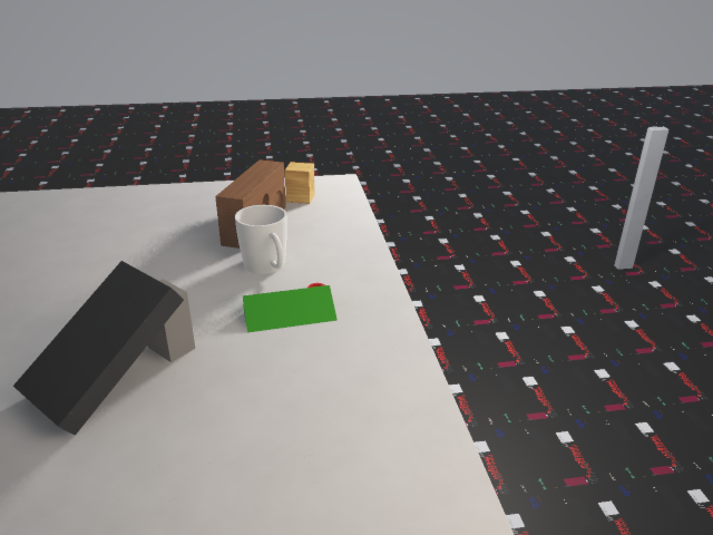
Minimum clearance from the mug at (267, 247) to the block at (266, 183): 2.5 cm
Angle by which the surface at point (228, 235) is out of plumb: 0°
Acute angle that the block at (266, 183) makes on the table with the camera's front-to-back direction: 15°
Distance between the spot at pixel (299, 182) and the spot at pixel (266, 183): 13.6 cm
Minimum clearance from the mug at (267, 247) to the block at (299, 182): 24.1 cm
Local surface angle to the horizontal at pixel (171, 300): 89°
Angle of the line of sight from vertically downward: 60°
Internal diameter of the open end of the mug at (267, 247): 8.6 cm
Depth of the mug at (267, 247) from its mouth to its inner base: 9.5 cm
